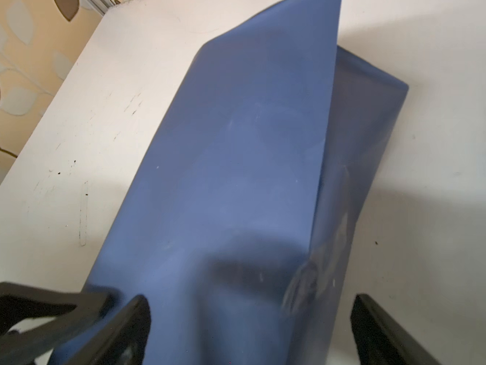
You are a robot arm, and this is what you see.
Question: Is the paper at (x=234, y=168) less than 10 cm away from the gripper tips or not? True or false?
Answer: True.

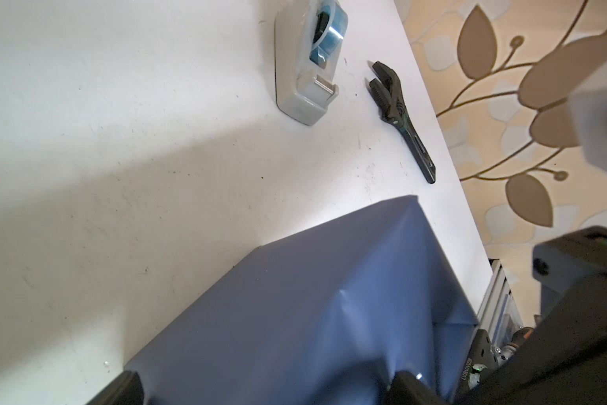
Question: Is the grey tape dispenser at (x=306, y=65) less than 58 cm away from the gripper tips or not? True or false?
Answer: True.

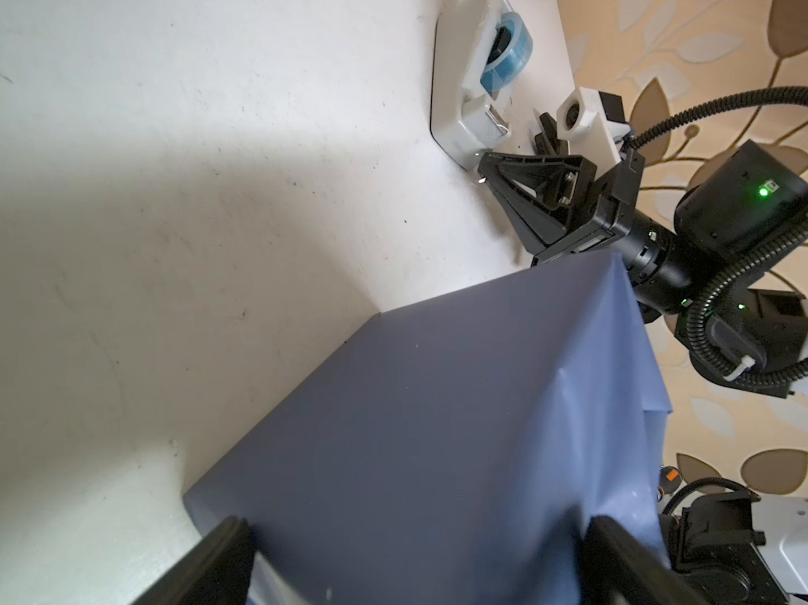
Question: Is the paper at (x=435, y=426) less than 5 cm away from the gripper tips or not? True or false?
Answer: True.

